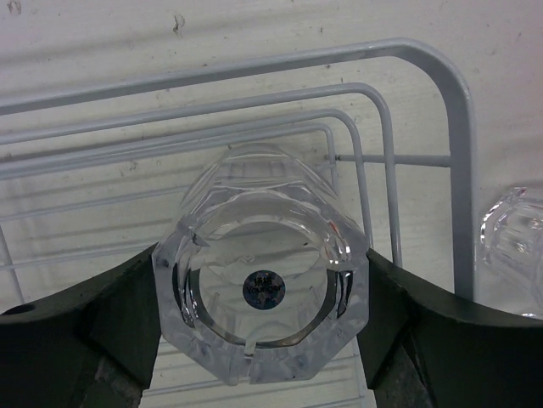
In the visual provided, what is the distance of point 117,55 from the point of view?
0.185m

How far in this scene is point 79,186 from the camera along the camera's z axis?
19.9 centimetres

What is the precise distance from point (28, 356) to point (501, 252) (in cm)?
24.3

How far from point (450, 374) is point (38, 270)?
23.6 centimetres

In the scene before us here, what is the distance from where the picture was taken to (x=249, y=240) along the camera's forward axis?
0.107m

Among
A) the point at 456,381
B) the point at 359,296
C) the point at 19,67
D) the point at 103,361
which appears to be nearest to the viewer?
the point at 456,381

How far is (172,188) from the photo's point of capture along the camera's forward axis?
199 millimetres

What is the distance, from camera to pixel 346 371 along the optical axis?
225 millimetres

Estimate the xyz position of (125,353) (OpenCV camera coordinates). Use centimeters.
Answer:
(-4.4, 4.2, 9.5)

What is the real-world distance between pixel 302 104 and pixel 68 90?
5.31 inches

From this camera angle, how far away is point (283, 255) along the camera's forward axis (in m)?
0.109

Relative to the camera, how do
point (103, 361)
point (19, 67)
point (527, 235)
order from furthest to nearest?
1. point (527, 235)
2. point (19, 67)
3. point (103, 361)

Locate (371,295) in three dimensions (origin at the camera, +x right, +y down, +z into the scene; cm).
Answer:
(3.1, 2.9, 10.9)

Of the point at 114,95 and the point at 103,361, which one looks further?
the point at 114,95

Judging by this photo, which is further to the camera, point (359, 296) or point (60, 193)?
point (60, 193)

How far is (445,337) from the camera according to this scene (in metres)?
0.068

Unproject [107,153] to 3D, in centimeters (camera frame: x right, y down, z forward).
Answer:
(-10.1, -3.2, 19.5)

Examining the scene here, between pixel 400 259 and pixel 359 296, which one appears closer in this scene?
pixel 359 296

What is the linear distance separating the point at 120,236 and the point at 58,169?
5.4cm

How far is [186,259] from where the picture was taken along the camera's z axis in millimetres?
108

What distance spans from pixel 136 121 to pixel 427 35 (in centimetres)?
17.4

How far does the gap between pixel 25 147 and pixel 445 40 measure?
252 millimetres

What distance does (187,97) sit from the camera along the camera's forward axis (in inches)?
7.46
